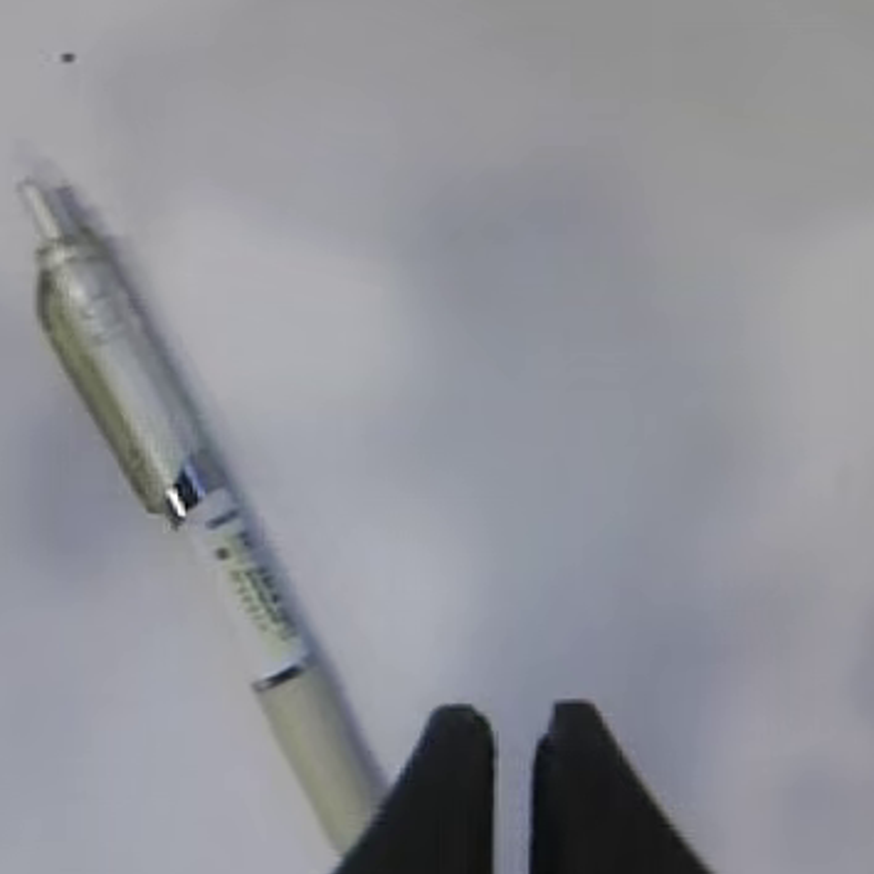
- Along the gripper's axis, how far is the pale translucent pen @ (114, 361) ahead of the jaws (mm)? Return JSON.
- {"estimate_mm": 110}
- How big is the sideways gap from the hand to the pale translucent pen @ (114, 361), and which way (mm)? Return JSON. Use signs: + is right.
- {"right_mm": -68}
